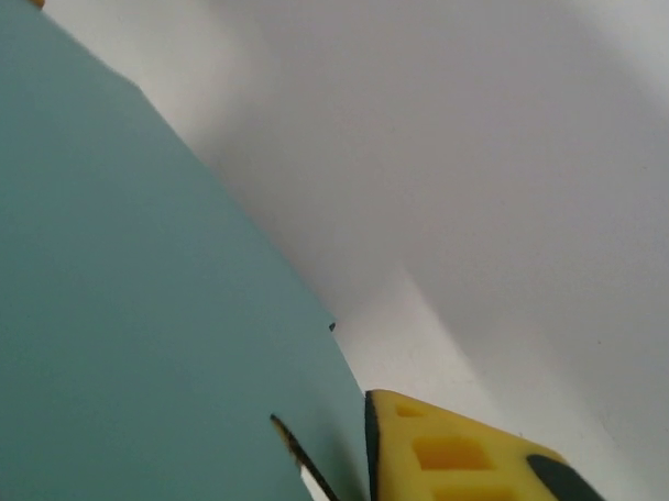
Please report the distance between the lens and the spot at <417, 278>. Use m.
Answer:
0.211 metres
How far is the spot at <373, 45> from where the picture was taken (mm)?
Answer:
244 millimetres
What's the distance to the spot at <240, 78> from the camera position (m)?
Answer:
0.265 metres
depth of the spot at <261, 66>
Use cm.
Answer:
26.3 centimetres
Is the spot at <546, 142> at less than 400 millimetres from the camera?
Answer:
yes
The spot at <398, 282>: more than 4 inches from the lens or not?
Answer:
yes
